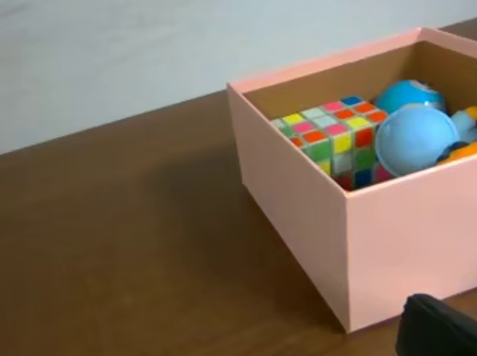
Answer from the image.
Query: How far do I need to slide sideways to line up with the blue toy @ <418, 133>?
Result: 16.7 cm to the right to line up with the blue toy @ <418, 133>.
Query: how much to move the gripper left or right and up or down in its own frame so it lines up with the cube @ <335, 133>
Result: In the gripper's frame, pointing the fingers straight at the cube @ <335, 133> calls for a shift of 12.3 cm to the right and 7.5 cm down.
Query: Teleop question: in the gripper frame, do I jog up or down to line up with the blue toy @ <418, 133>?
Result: In the end effector's frame, the vertical direction toward the blue toy @ <418, 133> is down.
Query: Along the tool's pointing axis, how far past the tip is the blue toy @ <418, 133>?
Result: 22.9 cm along the approach axis.
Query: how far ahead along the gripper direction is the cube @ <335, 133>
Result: Estimated 27.0 cm.
